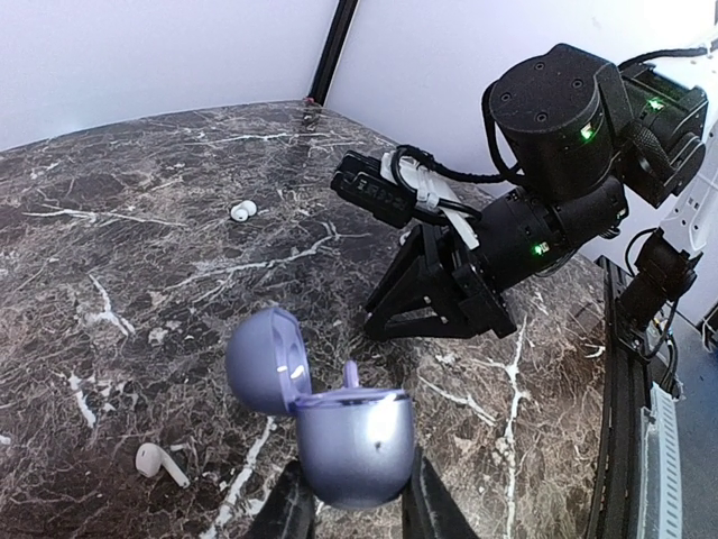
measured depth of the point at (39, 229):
26.4 cm
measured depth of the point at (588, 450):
26.3 cm
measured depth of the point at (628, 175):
19.3 cm
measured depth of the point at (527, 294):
43.1 cm
